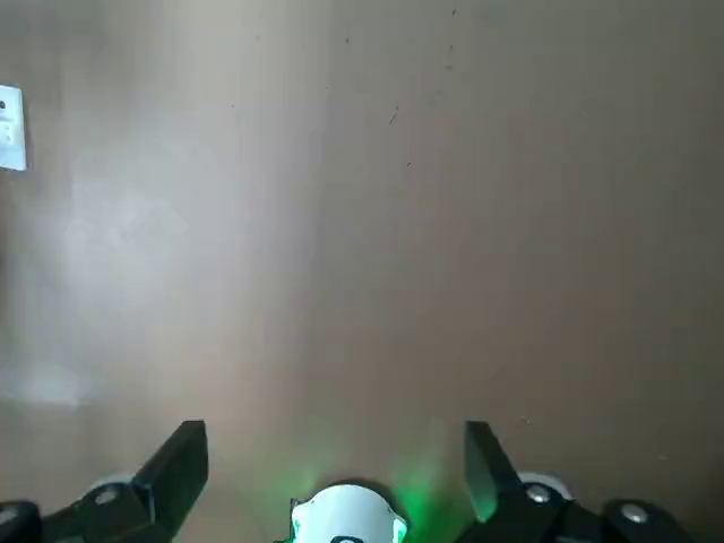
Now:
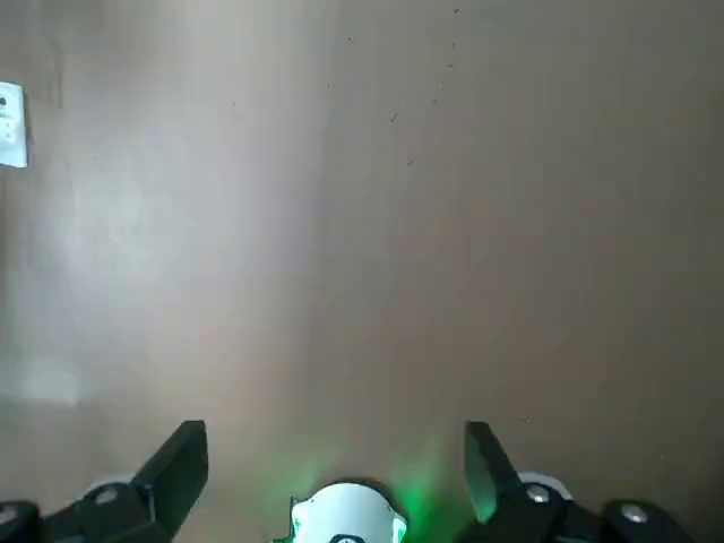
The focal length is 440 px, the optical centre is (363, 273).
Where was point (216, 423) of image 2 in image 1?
[215, 423]
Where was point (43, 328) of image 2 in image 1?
[43, 330]
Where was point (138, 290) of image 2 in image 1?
[137, 292]
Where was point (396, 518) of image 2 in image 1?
[396, 519]
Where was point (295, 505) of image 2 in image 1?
[296, 506]
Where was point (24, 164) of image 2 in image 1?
[23, 167]
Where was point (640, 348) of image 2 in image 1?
[639, 349]
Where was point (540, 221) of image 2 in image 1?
[538, 221]
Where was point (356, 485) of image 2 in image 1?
[356, 487]
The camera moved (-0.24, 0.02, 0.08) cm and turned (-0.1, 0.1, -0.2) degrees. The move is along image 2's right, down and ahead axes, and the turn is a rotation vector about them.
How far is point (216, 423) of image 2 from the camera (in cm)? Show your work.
Match in image 1: (215, 423)
Lens distortion: small
Without the rotation = (215, 423) rotated by (0.1, -0.1, 0.2) degrees = (214, 422)
Parallax in x = 214 - 216 = -2 px, too small to triangulate
Depth by eye ≈ 67.6 cm
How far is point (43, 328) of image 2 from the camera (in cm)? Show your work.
Match in image 1: (43, 330)
Lens distortion: small
Without the rotation = (43, 330) rotated by (0.1, -0.1, 0.2) degrees = (42, 328)
Parallax in x = 42 - 43 = -1 px, too small to triangulate
Depth by eye ≈ 63.5 cm
